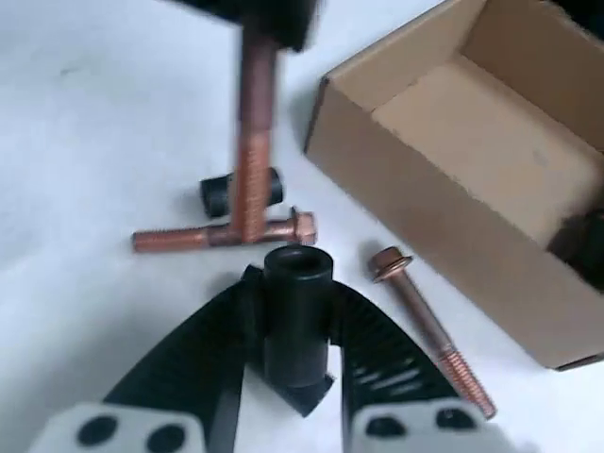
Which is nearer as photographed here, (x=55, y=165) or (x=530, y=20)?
(x=55, y=165)

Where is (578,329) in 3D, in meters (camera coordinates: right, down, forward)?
(0.116, 0.045, 0.185)

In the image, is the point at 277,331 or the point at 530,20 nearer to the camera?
the point at 277,331

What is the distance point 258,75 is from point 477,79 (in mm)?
274

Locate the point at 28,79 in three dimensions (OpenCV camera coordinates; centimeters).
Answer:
(-14.8, -7.7, 22.3)

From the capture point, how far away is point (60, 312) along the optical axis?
0.563ft

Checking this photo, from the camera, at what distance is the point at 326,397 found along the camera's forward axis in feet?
0.595

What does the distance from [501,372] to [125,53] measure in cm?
26.1

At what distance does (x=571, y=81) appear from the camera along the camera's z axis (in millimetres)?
290

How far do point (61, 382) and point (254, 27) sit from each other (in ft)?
0.484

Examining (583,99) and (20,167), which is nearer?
(20,167)

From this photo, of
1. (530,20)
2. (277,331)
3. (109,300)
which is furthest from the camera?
(530,20)

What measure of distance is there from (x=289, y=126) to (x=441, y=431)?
0.666 ft

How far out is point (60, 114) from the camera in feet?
0.706

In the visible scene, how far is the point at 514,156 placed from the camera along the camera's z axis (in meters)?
0.286

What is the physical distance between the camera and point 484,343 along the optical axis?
21.1 centimetres

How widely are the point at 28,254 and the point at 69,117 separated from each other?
7.5 centimetres

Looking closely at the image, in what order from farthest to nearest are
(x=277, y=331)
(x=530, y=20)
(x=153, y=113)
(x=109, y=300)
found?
1. (x=530, y=20)
2. (x=153, y=113)
3. (x=109, y=300)
4. (x=277, y=331)

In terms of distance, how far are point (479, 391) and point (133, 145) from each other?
0.200 metres

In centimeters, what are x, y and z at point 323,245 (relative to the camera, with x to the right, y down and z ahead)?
(0.7, 1.0, 21.6)

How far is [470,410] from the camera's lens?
0.262 ft

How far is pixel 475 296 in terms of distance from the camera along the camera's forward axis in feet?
0.705

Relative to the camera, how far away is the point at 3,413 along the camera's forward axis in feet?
0.498
